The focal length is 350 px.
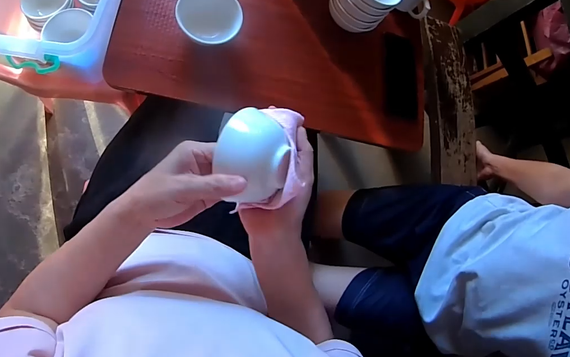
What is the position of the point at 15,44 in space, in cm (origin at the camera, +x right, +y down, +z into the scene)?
(-36.5, -18.1, 34.0)

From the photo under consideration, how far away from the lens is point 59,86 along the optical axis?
1.736ft

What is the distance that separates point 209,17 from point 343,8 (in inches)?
8.79

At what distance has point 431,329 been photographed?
51.8 centimetres

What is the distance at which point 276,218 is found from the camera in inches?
14.32

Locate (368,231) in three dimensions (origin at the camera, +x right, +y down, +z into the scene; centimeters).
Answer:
(15.9, 10.0, 62.9)

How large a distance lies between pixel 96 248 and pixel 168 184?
0.108 m

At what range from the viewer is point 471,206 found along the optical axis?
21.37 inches

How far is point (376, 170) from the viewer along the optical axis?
1.203m

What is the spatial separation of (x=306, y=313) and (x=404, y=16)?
584 millimetres

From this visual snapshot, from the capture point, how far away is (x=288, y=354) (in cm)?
29.7

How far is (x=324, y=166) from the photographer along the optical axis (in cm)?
119.6

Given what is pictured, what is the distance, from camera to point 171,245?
1.383 feet

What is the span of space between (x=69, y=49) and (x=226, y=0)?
0.244m

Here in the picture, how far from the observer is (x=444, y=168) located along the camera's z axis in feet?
2.274

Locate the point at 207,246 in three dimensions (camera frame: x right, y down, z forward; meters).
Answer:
(-0.101, 0.093, 0.453)
